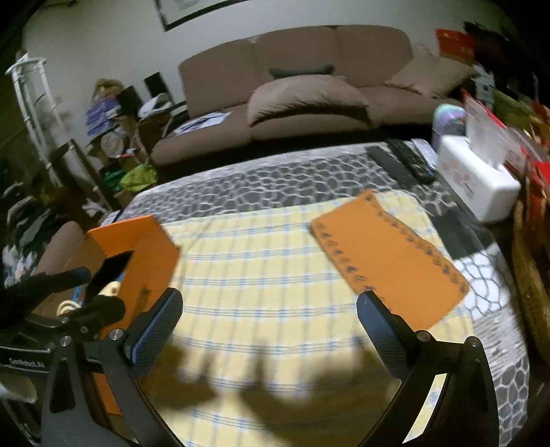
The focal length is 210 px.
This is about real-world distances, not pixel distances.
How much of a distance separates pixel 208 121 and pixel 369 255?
1121mm

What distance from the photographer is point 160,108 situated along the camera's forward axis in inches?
40.37

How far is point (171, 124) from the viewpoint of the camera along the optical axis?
1.15 meters

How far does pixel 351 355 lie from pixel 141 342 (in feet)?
0.65

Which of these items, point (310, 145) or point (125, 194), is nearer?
point (310, 145)

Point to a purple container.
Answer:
(447,120)

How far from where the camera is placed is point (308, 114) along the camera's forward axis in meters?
0.80

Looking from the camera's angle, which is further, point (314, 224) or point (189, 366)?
point (314, 224)

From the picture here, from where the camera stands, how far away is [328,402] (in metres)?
0.15

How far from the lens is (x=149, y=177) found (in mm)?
1199

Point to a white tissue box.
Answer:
(478, 178)

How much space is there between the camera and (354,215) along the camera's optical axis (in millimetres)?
296

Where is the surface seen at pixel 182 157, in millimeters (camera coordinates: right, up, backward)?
(-458, 367, -994)

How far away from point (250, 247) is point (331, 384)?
0.739 ft

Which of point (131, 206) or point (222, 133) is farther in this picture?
point (222, 133)

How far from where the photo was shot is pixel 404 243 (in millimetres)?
242

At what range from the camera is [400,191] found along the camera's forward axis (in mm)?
324

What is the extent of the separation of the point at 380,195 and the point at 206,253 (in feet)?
1.03

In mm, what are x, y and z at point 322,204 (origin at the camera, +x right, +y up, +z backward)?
(90, 42, -352)
